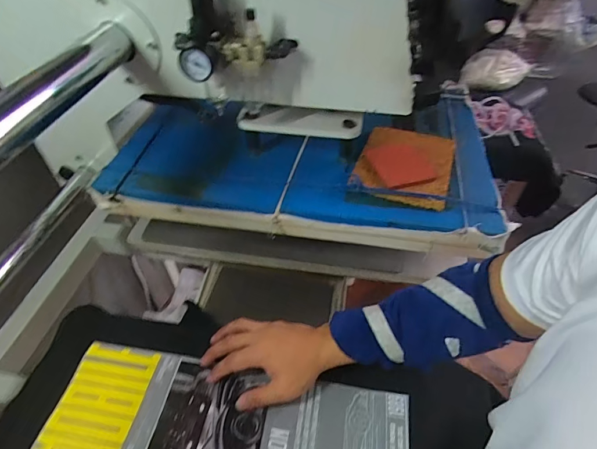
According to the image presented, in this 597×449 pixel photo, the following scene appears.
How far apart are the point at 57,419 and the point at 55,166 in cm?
48.1

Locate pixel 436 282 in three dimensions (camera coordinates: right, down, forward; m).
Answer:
(0.155, 0.065, 0.419)

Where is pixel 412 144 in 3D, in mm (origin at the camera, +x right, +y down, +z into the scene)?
(190, -133, 620)

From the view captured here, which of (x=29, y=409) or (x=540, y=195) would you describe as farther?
(x=540, y=195)

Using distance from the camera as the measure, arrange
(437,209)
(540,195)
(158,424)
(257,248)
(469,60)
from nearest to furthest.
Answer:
(158,424), (437,209), (257,248), (540,195), (469,60)

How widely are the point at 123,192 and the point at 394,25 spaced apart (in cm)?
44.1

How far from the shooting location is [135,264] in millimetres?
1214

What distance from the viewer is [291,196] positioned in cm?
53.9

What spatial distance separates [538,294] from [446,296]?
0.335 ft

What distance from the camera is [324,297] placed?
0.904m

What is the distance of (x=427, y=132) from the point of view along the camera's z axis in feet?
2.221

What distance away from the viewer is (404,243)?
535 mm

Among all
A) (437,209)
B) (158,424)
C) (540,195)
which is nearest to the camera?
(158,424)

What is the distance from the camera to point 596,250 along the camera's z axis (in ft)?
0.774

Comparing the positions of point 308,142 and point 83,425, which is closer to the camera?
point 83,425

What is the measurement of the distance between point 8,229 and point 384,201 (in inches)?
31.94

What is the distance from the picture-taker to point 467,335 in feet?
1.272

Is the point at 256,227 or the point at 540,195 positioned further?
the point at 540,195

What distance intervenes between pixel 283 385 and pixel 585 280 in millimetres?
318

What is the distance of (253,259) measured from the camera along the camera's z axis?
0.657m

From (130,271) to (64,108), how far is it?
0.712 meters

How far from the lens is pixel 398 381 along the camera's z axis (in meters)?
0.470

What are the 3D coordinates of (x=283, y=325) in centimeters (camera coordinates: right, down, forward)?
(-2.0, 13.4, 49.3)
